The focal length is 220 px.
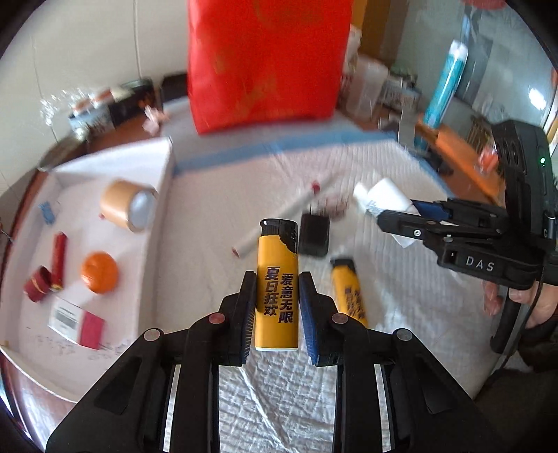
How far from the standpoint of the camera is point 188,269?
0.19m

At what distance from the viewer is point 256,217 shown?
0.23 m

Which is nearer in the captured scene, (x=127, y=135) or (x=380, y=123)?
(x=127, y=135)

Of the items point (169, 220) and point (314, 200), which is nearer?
point (169, 220)

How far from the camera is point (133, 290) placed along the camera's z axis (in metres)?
0.16

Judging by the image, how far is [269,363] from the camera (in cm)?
14.6

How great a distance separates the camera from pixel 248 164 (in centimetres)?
28.6

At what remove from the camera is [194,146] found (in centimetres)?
30.7

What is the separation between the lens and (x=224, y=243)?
0.21m

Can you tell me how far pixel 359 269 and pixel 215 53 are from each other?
1.077 ft

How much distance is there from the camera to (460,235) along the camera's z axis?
0.354ft

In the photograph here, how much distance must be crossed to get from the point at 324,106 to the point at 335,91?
0.04m

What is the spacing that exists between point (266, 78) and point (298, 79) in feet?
0.18

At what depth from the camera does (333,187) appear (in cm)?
27.5

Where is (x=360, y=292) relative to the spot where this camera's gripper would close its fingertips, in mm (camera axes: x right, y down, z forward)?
(74, 23, 46)

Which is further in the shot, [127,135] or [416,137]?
[416,137]

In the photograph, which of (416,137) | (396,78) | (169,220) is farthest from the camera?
(396,78)

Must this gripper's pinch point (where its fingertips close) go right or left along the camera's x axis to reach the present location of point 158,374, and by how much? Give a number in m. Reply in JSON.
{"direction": "left", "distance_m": 0.039}

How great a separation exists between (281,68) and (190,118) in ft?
0.69

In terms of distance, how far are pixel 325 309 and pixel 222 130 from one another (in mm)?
349

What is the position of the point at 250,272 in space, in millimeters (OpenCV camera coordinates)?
(-14, 24, 117)

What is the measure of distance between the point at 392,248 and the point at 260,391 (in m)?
0.20

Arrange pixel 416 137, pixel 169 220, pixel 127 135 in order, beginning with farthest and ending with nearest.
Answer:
pixel 416 137
pixel 127 135
pixel 169 220

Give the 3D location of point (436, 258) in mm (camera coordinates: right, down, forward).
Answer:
(205, 39, 220)

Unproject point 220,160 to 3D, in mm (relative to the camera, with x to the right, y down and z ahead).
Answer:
(-80, -96, 288)

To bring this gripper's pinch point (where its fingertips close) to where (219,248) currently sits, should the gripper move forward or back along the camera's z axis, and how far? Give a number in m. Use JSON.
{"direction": "forward", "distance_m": 0.074}

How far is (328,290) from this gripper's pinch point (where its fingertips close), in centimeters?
7.8
